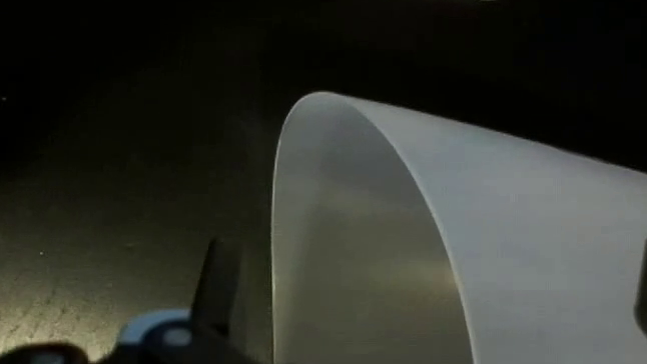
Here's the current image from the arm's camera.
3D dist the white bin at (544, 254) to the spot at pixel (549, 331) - 3.0 centimetres
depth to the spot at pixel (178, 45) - 38.3 centimetres
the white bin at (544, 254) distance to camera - 27.4 centimetres
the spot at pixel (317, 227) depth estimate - 40.8 centimetres
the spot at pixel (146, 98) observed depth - 37.9 centimetres
